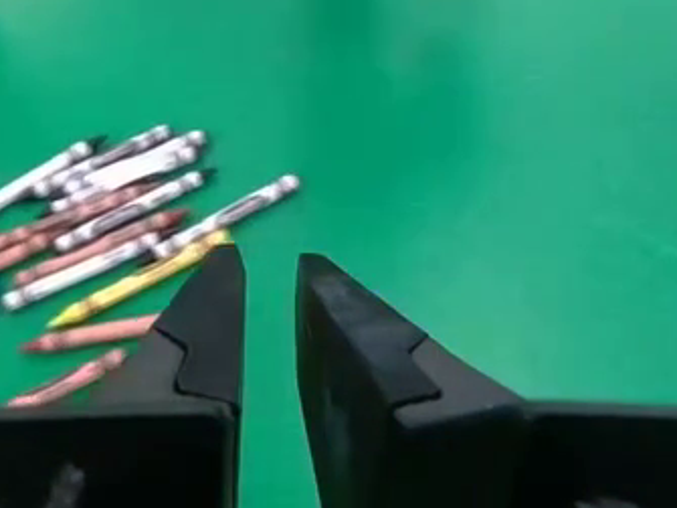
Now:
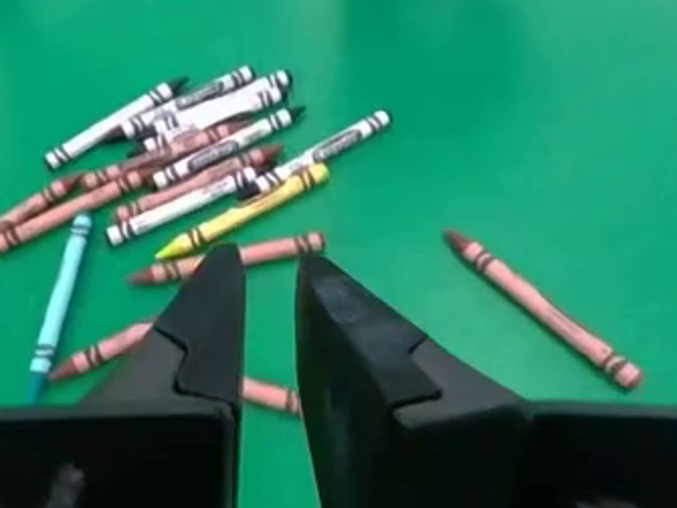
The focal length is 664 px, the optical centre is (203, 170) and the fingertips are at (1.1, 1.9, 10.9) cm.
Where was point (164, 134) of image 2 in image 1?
[74, 195]
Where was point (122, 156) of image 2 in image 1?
[31, 218]
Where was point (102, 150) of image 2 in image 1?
[13, 211]
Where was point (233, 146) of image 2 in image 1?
[138, 210]
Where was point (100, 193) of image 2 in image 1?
[4, 256]
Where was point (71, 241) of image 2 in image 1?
out of view
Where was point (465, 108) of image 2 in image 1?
[381, 173]
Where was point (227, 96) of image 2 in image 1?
[140, 156]
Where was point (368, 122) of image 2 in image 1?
[275, 187]
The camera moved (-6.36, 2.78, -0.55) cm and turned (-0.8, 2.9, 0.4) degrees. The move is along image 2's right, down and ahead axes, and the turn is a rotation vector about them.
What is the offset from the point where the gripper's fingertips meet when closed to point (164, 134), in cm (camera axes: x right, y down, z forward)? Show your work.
In image 1: (74, 195)
Lens distortion: small
Without the rotation = (74, 195) rotated by (0.8, -2.9, -0.4) degrees = (39, 187)
Parallax in x = 39 - 164 = -125 px
Pixels from centre = 39 - 203 = -164 px
Depth = (focal length × move right - pixels from centre × move ahead) / parallax = (664 × (-6.36) - (-164) × (-0.55)) / (-125) = (-4223.04 - 90.2) / (-125) = -4313.24 / (-125) = 34.5 cm
Right of the camera = (x - centre x) × depth / focal length = (164 - 203) × 34.5 / 664 = -2.0 cm
Down from the camera = (y - centre y) × depth / focal length = (134 - 170) × 34.5 / 664 = -1.9 cm
Offset = (right, down, depth) - fingertips = (-2.0, -1.9, 34.5) - (1.1, 1.9, 10.9) = (-3.1, -3.8, 23.6) cm
Between the fingers? no
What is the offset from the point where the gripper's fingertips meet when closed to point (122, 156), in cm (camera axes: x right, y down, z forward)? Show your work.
In image 1: (31, 218)
Lens distortion: small
Without the rotation = (31, 218) rotated by (0.8, -2.9, -0.4) degrees = (-5, 211)
Parallax in x = -5 - 122 = -127 px
Pixels from centre = -5 - 203 = -208 px
Depth = (focal length × move right - pixels from centre × move ahead) / parallax = (664 × (-6.36) - (-208) × (-0.55)) / (-127) = (-4223.04 - 114.4) / (-127) = -4337.44 / (-127) = 34.2 cm
Right of the camera = (x - centre x) × depth / focal length = (122 - 203) × 34.2 / 664 = -4.2 cm
Down from the camera = (y - centre y) × depth / focal length = (156 - 170) × 34.2 / 664 = -0.7 cm
Offset = (right, down, depth) - fingertips = (-4.2, -0.7, 34.2) - (1.1, 1.9, 10.9) = (-5.3, -2.6, 23.3) cm
Between the fingers? no
